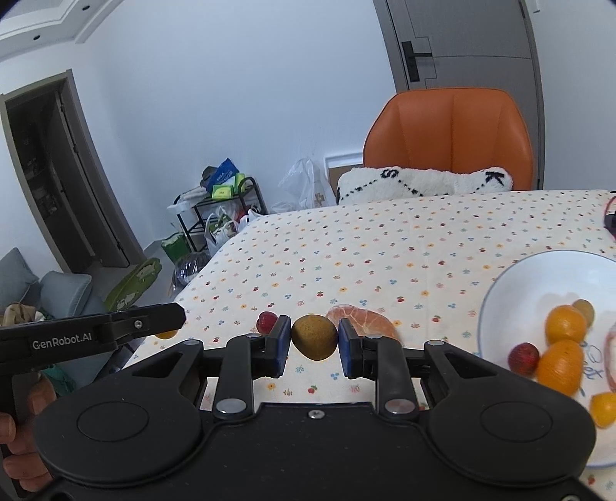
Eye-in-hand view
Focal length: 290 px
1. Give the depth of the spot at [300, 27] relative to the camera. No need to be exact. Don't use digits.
One hundred twenty-four centimetres
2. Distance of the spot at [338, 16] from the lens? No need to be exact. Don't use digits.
One hundred sixteen centimetres
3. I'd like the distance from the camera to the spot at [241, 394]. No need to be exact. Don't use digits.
Six centimetres
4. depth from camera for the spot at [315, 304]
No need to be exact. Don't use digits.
Thirty centimetres
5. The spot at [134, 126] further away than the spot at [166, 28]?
Yes
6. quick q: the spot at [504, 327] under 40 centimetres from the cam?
Yes
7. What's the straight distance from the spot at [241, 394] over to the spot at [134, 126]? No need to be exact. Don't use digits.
Two hundred fifty-four centimetres
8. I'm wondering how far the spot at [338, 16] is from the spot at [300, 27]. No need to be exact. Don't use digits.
Twenty-three centimetres
